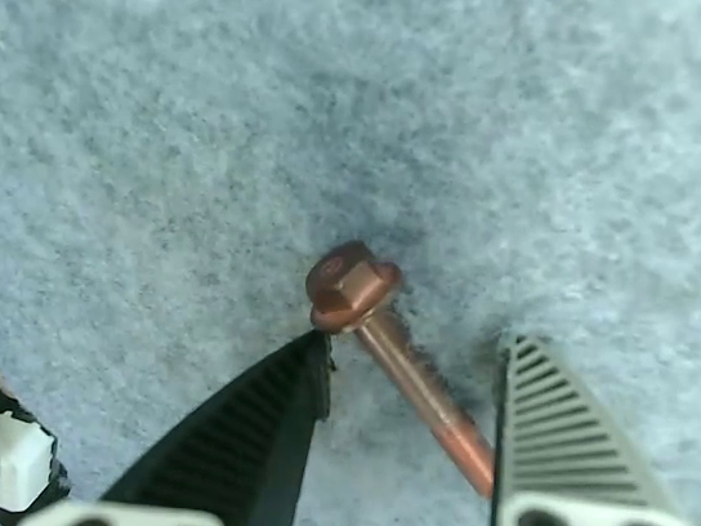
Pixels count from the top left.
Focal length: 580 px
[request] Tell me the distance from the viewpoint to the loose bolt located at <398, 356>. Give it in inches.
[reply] Approximately 4.6 inches
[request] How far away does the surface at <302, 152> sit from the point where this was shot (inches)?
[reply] Approximately 4.1 inches
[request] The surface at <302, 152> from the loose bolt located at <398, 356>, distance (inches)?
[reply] Approximately 1.7 inches
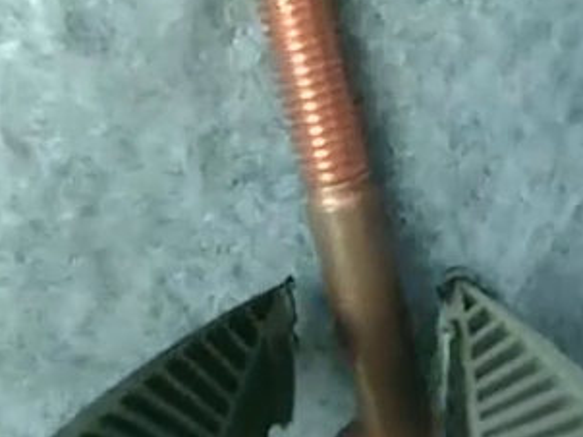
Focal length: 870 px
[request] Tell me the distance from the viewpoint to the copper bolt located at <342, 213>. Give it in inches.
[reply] Approximately 4.4 inches
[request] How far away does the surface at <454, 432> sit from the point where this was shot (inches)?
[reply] Approximately 4.1 inches
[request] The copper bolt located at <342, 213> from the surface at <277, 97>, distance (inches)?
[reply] Approximately 0.7 inches
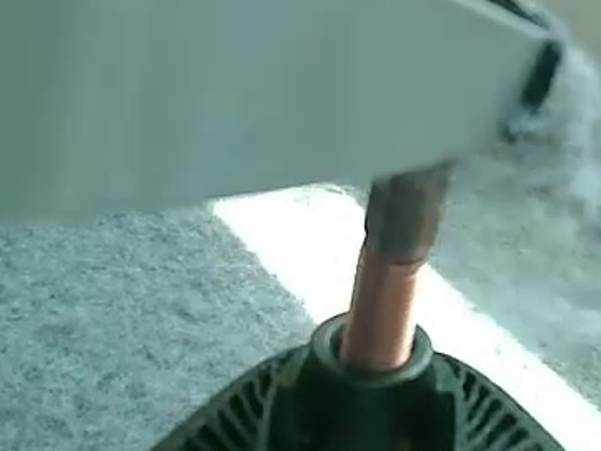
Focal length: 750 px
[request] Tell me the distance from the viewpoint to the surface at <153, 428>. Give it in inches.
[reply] Approximately 10.1 inches
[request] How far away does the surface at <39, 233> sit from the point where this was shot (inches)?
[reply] Approximately 12.5 inches
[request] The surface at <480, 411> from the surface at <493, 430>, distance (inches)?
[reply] Approximately 0.2 inches
